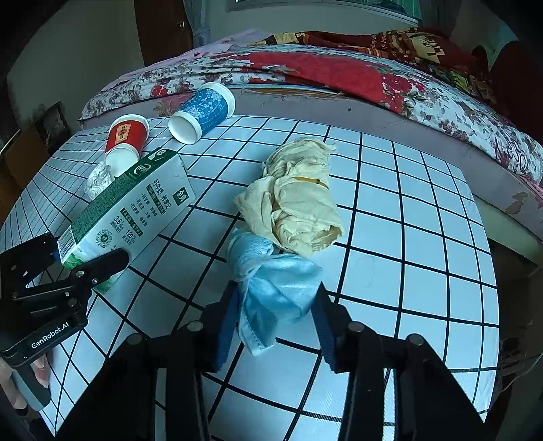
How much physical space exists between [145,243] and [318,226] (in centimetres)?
14.0

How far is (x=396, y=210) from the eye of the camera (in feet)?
0.529

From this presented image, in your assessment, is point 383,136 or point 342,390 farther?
point 383,136

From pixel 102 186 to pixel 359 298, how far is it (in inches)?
10.89

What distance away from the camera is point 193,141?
0.247 metres

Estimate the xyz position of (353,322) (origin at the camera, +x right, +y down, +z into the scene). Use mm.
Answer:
(34, 37, 78)

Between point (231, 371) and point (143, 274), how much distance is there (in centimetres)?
10.1

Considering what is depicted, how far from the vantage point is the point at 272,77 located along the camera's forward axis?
285mm

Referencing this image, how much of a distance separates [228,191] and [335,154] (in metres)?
0.124

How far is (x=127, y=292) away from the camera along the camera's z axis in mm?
132

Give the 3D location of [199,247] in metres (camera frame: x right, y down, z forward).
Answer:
(-0.057, 0.011, 0.153)

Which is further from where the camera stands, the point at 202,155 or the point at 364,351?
the point at 202,155

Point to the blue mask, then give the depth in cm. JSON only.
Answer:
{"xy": [275, 288], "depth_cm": 9.9}

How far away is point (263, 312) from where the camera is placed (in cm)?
9.9

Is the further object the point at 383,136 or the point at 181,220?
the point at 383,136

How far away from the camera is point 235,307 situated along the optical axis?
100 millimetres

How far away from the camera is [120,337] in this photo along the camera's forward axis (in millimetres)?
110

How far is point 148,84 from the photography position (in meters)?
0.351
